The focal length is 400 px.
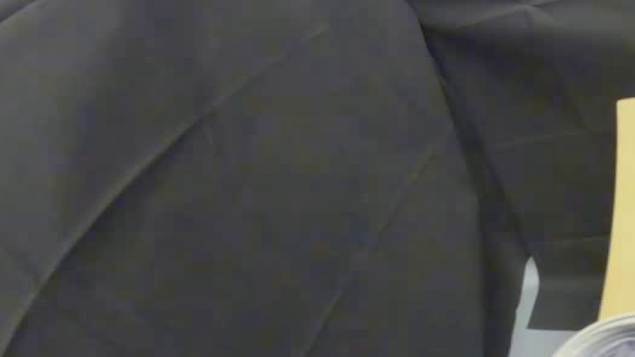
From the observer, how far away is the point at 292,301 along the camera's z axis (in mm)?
601

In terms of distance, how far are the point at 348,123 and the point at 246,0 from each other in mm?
351

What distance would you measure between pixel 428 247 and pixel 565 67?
0.585 meters

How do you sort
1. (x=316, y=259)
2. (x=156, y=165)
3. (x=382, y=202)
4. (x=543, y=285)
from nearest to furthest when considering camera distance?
(x=156, y=165)
(x=316, y=259)
(x=382, y=202)
(x=543, y=285)

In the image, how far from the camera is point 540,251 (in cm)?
114.7

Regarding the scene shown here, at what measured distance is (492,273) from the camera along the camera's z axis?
0.966 meters

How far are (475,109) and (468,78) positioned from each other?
0.354 feet

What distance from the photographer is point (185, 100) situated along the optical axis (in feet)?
1.889

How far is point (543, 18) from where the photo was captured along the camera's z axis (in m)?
0.711

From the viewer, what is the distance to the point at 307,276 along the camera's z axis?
0.627 meters

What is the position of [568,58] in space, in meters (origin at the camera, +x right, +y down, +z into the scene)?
(0.546, -0.341, 0.725)

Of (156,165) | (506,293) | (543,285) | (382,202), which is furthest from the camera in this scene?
(543,285)

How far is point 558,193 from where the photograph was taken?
0.968 metres

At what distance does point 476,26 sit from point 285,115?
0.554 m

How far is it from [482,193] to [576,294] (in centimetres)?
59.9

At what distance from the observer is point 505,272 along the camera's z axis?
3.350ft

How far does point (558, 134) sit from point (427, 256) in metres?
0.509

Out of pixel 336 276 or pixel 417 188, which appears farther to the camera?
pixel 417 188

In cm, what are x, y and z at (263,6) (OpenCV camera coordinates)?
(-12.7, -37.9, 69.5)

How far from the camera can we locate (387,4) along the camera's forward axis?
918 millimetres

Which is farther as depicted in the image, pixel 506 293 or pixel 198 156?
pixel 506 293

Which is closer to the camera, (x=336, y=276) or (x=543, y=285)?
(x=336, y=276)

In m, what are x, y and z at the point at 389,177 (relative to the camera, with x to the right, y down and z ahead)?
(0.149, -0.002, 0.797)
